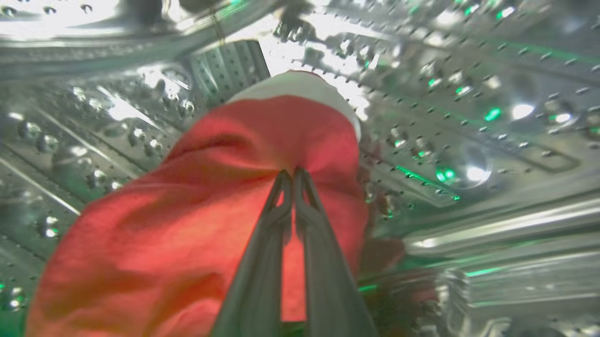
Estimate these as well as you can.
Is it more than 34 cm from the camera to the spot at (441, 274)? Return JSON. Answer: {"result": false}
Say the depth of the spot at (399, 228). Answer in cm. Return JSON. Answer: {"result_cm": 22.4}
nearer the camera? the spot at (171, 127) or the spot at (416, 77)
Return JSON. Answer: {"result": "spot at (416, 77)"}
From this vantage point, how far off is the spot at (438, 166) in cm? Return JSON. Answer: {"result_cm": 21.2}
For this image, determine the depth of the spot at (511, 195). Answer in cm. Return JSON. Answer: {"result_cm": 18.5}
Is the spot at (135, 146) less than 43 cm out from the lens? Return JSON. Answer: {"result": true}
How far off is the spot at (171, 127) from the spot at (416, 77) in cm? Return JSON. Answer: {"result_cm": 29.3}
